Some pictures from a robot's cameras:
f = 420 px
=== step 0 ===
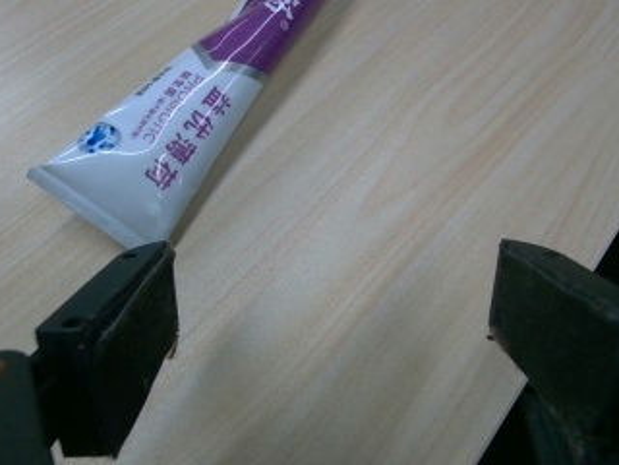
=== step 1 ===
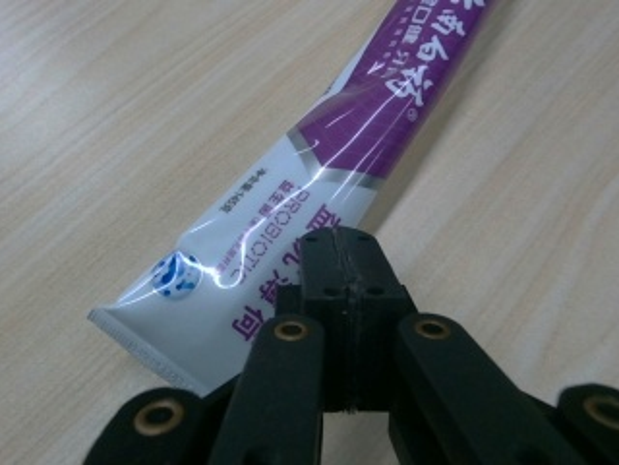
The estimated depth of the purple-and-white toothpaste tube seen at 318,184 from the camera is 10.3 centimeters.
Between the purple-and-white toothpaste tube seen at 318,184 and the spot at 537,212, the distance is 6.9 centimeters.
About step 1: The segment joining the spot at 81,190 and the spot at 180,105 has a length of 4.5 centimeters.
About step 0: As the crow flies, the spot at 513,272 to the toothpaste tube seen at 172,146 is 10.1 centimeters.
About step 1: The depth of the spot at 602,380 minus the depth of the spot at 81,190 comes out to -3.1 centimeters.
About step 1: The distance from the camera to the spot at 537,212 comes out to 12.5 centimeters.
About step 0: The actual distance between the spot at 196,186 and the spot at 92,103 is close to 6.2 centimeters.
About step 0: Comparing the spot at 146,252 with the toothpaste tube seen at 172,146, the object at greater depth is the toothpaste tube seen at 172,146.
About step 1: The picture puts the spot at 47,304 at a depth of 11.9 centimeters.
